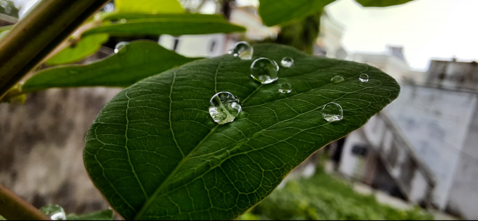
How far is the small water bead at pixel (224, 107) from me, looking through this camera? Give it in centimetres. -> 5.0
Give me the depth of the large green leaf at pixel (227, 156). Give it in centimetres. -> 4.5
